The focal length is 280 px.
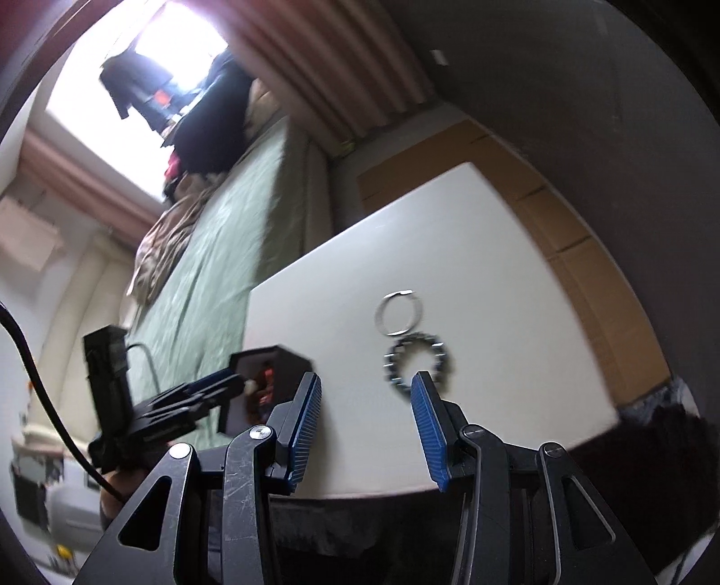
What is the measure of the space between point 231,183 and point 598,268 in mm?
1504

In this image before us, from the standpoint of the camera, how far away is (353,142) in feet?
4.975

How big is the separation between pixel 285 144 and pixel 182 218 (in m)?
0.779

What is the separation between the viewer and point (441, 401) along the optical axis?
0.311 ft

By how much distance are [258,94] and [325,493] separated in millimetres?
1893

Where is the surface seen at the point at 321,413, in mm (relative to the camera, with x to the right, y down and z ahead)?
(-47, 116, 295)

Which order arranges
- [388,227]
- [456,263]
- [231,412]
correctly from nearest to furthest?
[456,263]
[231,412]
[388,227]

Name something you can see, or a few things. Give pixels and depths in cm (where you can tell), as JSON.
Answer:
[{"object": "beaded bracelet", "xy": [389, 365]}, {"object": "box", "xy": [288, 355], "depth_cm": 30.5}]

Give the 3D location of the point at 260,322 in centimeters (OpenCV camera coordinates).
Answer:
(-17.3, 2.1, 44.0)

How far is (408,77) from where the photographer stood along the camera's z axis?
3.805ft

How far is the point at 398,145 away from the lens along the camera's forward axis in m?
1.306

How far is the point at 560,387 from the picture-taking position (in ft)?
0.565

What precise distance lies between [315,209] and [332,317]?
0.771 meters

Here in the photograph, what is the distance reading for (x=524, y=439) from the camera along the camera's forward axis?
0.172 meters

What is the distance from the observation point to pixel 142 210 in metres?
1.596

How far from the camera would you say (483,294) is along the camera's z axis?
0.249 meters

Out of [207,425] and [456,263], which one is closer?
[456,263]

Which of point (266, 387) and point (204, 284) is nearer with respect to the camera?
point (266, 387)
